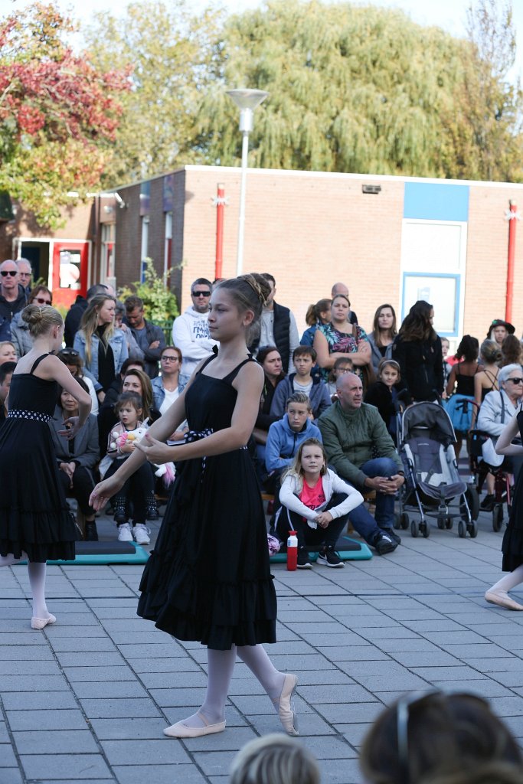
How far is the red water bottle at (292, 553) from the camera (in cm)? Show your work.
Edge pixels: (292, 530), (292, 571)
Physical span ≈ 30.7 cm
Apparent span = 571 - 530 = 41 px
Focal length ≈ 1140 px
Depth = focal length * physical span / apparent span = 1140 * 30.7 / 41 = 853.6 cm
